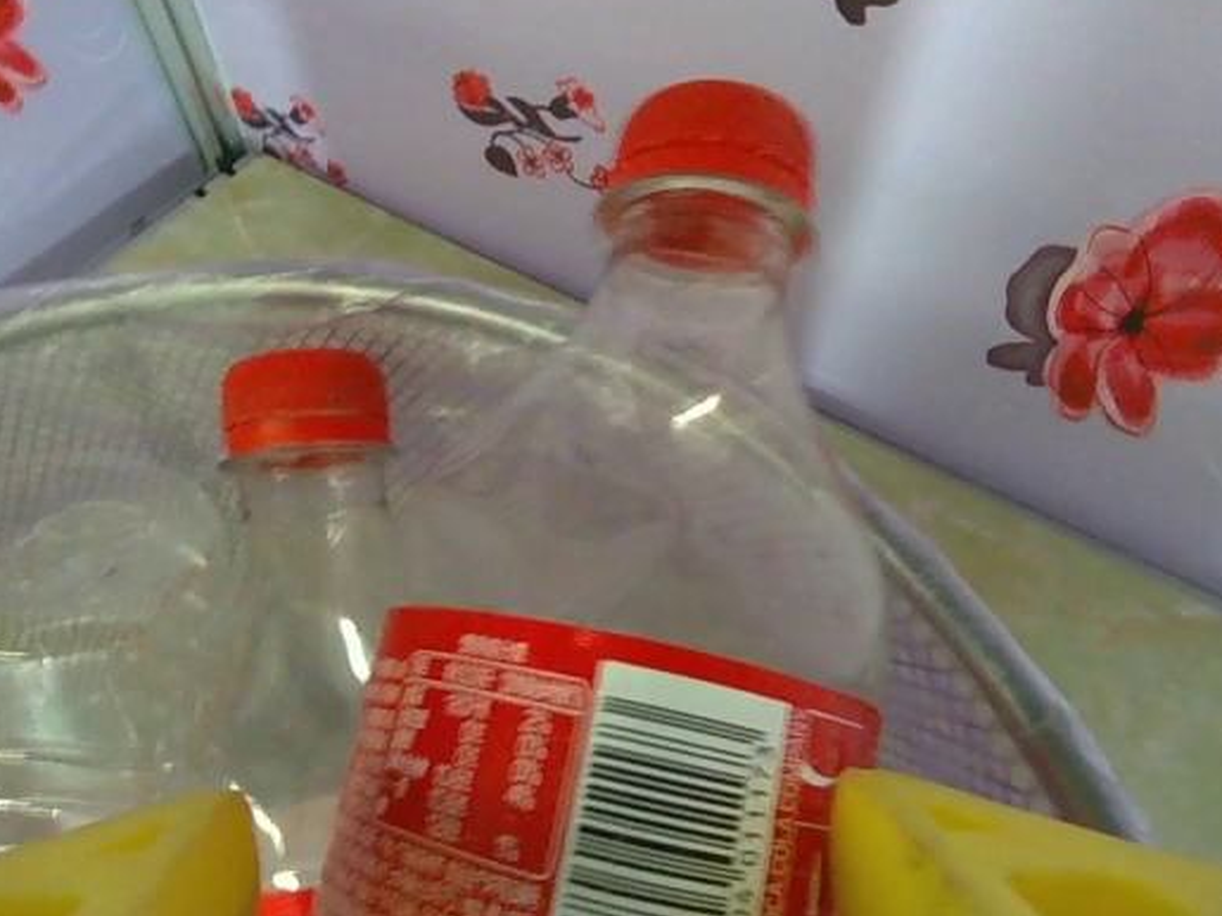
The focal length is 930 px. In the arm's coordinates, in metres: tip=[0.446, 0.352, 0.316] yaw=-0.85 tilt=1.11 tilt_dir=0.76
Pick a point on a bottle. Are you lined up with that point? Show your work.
Bottle: at (625, 689)
Where the gripper would land if lowered vertically: (541, 826)
Offset right in the image ≈ 0.009 m
Offset up in the image ≈ 0.007 m
Image right, in the arm's axes = (cos(yaw), sin(yaw)) = (cos(-0.85), sin(-0.85)) = (0.660, -0.751)
Image up, in the arm's axes = (-sin(yaw), cos(yaw)) = (0.751, 0.660)
Move = offset right × image right + offset up × image up = 0.009 × (0.660, -0.751) + 0.007 × (0.751, 0.660) = (0.011, -0.002) m
Target = tip + move = (0.446, 0.352) + (0.011, -0.002) = (0.457, 0.350) m
Length of the move = √(0.011² + (-0.002)²) = 0.011 m
Lined up (within 0.02 m)? 0.011 < 0.02, so yes
